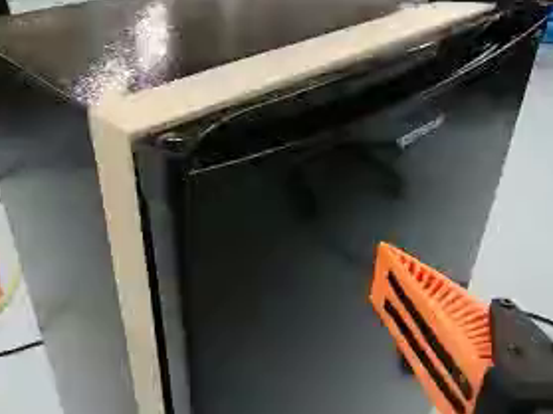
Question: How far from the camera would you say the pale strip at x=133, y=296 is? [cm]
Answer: 32.1

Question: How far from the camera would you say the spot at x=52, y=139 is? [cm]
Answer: 32.8

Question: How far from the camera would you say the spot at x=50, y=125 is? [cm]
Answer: 32.0

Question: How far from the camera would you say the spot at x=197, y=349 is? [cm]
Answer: 30.2

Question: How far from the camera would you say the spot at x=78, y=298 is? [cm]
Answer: 43.8

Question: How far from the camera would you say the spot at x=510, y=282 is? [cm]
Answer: 137.6

